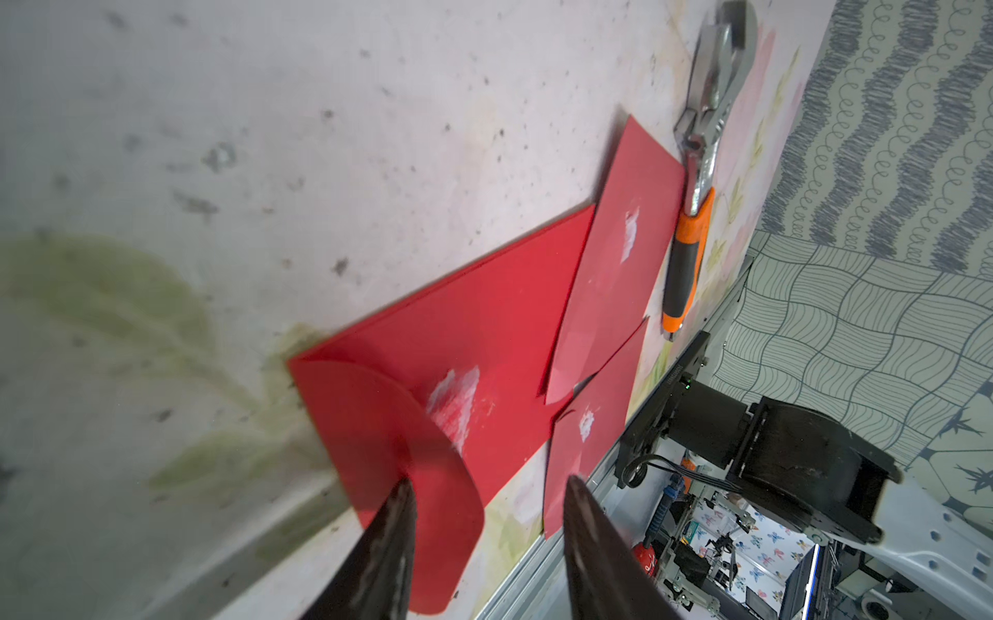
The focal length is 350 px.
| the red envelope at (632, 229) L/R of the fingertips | right |
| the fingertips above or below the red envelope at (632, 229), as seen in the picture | below |
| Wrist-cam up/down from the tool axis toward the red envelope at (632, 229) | up |
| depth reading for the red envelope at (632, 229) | 16.5 centimeters |
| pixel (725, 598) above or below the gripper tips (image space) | below |
